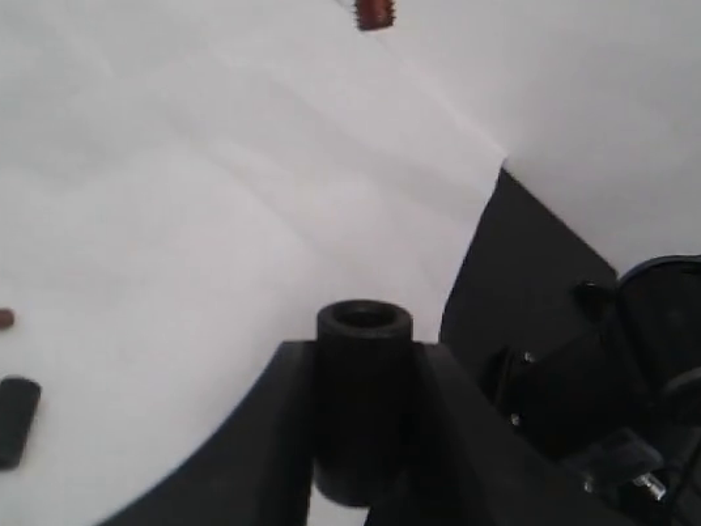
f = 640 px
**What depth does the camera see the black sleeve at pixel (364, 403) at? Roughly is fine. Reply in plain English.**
Along the camera's viewing axis, the black sleeve at pixel (364, 403) is 10 cm out.

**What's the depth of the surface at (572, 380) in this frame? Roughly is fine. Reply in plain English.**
From where the picture was taken, the surface at (572, 380) is about 43 cm away.

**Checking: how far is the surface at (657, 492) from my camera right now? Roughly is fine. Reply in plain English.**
The camera's distance to the surface at (657, 492) comes out to 45 cm.

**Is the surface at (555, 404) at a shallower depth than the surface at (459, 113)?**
Yes

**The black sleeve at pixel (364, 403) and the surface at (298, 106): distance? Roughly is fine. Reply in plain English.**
The straight-line distance between the black sleeve at pixel (364, 403) and the surface at (298, 106) is 48 cm.

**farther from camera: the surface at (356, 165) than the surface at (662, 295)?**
Yes

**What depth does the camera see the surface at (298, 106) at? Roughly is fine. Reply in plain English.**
The estimated depth of the surface at (298, 106) from the camera is 55 cm.

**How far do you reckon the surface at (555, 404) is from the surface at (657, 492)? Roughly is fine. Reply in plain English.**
The straight-line distance between the surface at (555, 404) and the surface at (657, 492) is 9 cm.

